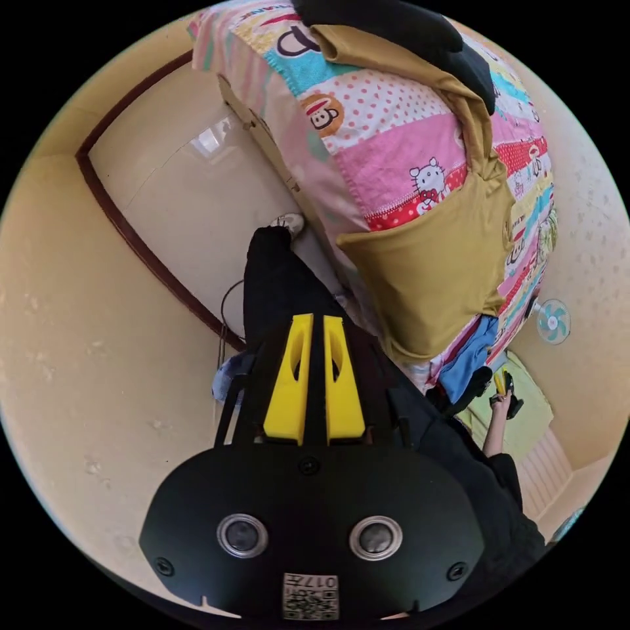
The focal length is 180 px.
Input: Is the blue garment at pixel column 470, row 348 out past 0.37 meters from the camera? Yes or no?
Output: Yes.
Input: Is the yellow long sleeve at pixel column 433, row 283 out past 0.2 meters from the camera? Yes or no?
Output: Yes.
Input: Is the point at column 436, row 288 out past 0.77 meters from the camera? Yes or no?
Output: No.
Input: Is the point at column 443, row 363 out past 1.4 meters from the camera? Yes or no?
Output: No.
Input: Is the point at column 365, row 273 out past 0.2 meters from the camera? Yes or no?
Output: Yes.
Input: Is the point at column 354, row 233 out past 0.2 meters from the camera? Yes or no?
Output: Yes.
